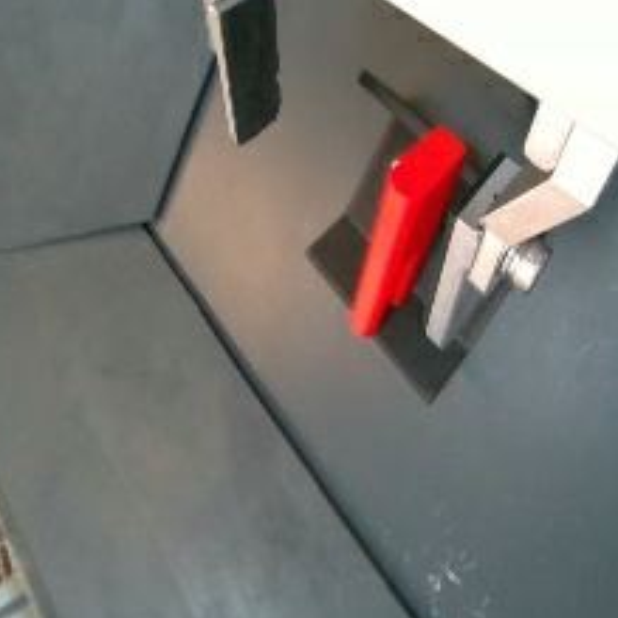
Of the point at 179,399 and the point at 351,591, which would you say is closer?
the point at 351,591

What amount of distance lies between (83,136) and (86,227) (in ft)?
0.24

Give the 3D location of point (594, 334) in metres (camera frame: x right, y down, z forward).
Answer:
(0.176, 0.012, 0.267)

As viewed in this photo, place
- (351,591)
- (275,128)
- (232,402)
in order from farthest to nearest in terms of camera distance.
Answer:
1. (232,402)
2. (275,128)
3. (351,591)

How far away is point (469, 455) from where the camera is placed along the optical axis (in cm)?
31.4

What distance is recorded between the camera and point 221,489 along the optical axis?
1.222 feet

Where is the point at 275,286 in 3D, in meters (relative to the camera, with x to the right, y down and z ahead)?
(-0.029, -0.015, 0.388)

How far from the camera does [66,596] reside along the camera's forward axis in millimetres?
347

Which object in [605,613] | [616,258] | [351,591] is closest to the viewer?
[616,258]

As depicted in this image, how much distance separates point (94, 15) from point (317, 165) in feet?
0.70

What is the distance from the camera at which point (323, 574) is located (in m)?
0.35

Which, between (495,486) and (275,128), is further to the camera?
(275,128)

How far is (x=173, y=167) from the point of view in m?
0.44

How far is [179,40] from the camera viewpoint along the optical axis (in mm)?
383

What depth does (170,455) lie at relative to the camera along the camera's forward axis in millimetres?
382

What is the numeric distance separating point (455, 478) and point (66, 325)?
363mm

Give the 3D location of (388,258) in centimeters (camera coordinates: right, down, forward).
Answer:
(4.4, -2.1, 24.1)

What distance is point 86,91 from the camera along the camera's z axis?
0.40 meters

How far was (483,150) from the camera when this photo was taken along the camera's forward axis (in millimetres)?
288

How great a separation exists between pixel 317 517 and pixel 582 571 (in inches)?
7.44

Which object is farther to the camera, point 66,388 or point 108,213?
point 108,213

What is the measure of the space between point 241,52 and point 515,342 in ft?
0.76

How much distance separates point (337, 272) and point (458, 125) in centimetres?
11.3
